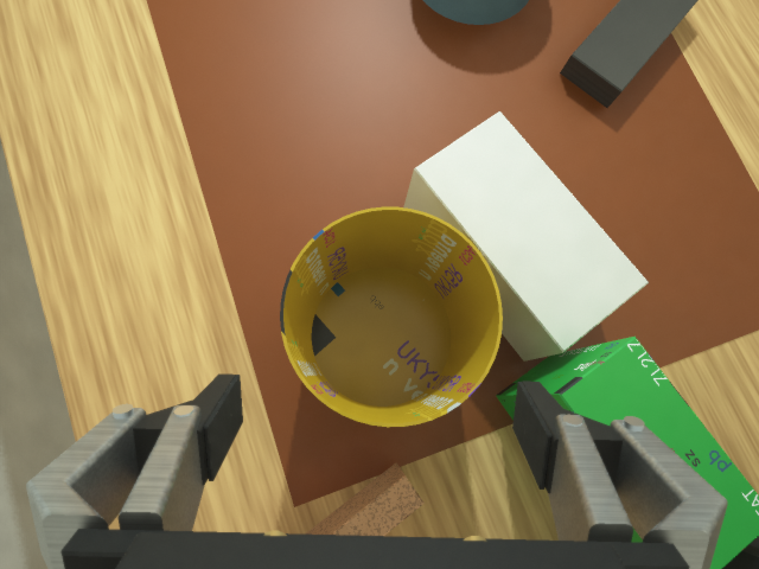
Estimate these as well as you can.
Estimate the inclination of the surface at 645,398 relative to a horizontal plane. 0 deg
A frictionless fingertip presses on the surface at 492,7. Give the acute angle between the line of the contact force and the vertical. 90 deg
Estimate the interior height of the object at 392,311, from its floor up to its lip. 8.2 cm
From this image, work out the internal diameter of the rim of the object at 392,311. 9.8 cm
